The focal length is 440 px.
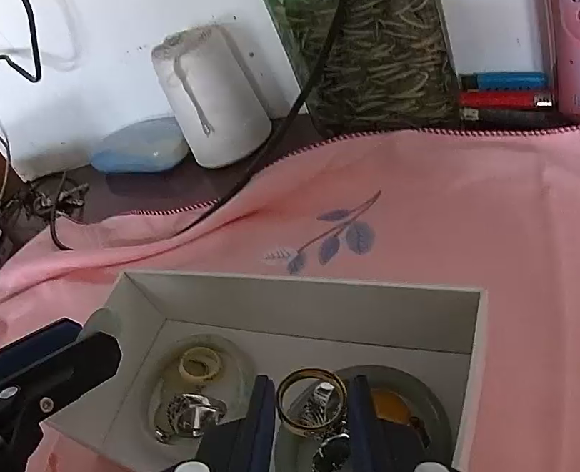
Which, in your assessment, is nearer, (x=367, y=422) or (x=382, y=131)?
(x=367, y=422)

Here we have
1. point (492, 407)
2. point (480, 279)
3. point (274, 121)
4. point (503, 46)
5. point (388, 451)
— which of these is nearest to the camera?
point (388, 451)

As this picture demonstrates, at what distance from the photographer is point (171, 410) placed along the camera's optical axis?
196mm

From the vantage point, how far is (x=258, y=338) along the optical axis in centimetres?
21.8

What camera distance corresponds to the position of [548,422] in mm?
136

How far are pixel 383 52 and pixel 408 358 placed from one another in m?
0.17

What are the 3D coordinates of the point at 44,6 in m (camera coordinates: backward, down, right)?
(-0.371, -0.252, -0.262)

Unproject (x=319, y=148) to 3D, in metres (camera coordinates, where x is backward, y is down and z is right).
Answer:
(-0.273, -0.055, 0.018)

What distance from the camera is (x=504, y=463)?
13.3 centimetres

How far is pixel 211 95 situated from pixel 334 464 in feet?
0.93

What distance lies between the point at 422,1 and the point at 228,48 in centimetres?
17.3

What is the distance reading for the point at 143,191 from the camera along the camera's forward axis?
410 mm

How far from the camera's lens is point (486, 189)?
234 millimetres

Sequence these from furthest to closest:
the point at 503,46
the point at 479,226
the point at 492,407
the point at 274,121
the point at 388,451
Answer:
1. the point at 274,121
2. the point at 503,46
3. the point at 479,226
4. the point at 492,407
5. the point at 388,451

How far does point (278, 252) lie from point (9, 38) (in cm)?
44.2

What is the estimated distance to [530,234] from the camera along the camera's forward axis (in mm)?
201

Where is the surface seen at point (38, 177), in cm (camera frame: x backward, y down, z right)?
(-60.3, -10.0, -39.3)

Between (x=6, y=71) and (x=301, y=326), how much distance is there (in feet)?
1.71

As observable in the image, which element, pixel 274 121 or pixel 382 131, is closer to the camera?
pixel 382 131

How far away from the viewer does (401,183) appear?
0.26m

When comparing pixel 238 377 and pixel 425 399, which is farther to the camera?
pixel 238 377

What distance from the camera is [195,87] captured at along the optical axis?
32.8 centimetres

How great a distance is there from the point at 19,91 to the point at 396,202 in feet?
1.65
